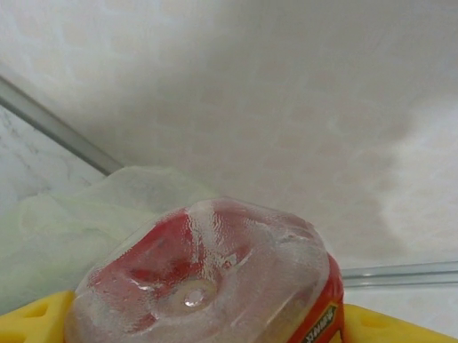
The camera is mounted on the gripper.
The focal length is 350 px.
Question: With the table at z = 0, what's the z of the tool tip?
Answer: I'd estimate 0.326 m.

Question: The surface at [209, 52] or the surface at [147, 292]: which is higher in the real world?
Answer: The surface at [147, 292] is higher.

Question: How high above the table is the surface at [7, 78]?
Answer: It's 0.000 m up.

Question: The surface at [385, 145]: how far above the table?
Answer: Its height is 0.326 m.

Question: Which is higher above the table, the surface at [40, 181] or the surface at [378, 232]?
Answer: The surface at [378, 232] is higher.

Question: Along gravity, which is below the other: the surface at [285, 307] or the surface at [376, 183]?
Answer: The surface at [376, 183] is lower.

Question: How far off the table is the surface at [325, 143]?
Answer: It's 0.271 m up.

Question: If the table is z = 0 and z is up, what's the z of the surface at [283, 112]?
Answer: It's 0.252 m up.

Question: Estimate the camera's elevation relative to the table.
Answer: It's 0.389 m up.

